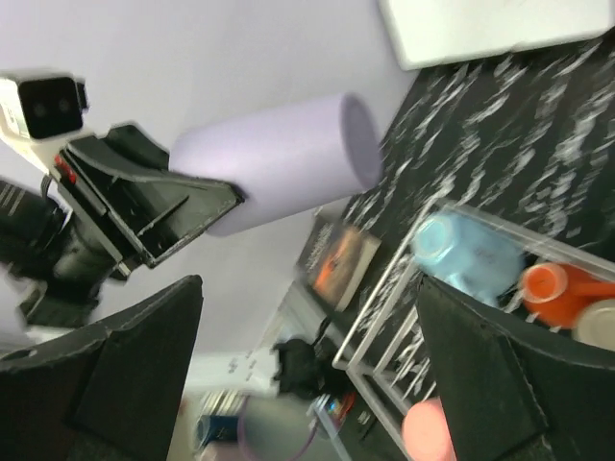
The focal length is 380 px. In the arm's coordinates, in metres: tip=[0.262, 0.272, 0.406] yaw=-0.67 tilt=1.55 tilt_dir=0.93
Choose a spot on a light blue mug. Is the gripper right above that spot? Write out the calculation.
Light blue mug: at (457, 250)
Spot straight below the gripper: right of the image
Gap right in the image ≈ -0.051 m
Gap up in the image ≈ 0.150 m
Image right, in the arm's axes = (cos(yaw), sin(yaw)) = (cos(-0.67), sin(-0.67)) = (0.784, -0.621)
Image up, in the arm's axes = (-sin(yaw), cos(yaw)) = (0.621, 0.784)
Move = gap right × image right + gap up × image up = -0.051 × (0.784, -0.621) + 0.150 × (0.621, 0.784) = (0.053, 0.149) m
Goal = tip + move = (0.262, 0.272) + (0.053, 0.149) = (0.315, 0.421) m
Distance to move = √(0.053² + 0.149²) = 0.158 m
Lined up (within 0.02 m)? 0.158 ≥ 0.02, so no
